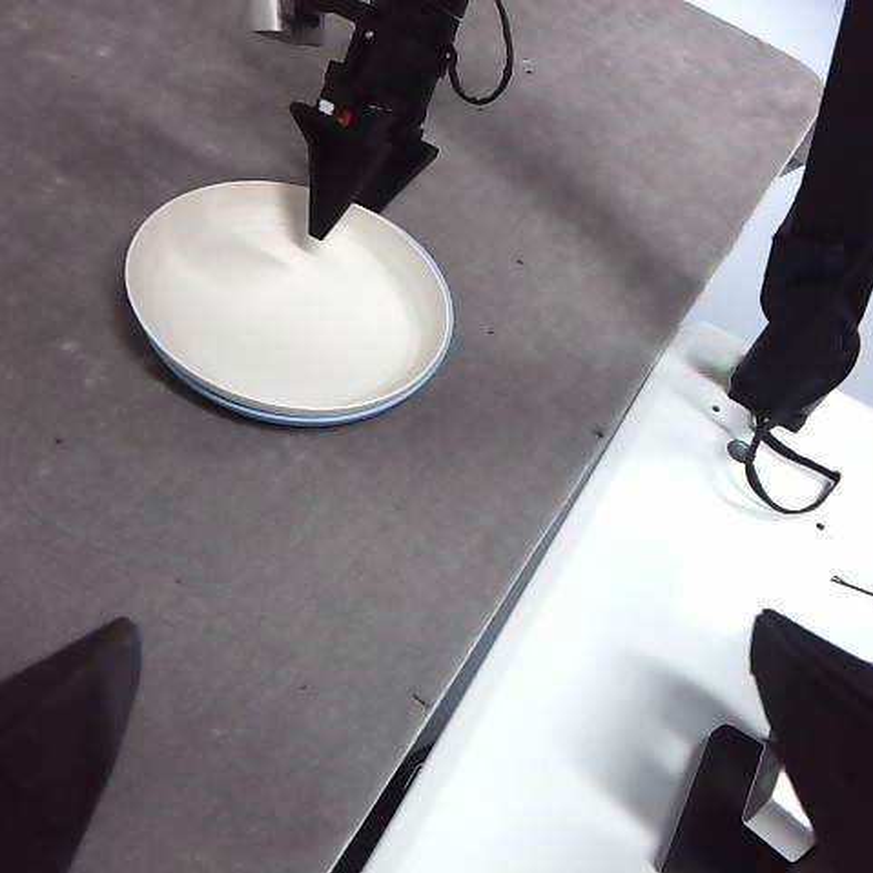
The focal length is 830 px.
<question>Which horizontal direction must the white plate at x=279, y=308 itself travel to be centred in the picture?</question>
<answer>right</answer>
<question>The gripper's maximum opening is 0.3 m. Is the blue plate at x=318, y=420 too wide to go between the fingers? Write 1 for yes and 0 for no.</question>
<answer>0</answer>
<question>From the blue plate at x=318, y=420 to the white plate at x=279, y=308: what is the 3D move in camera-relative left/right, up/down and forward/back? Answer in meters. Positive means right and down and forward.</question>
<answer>-0.034, -0.075, 0.052</answer>
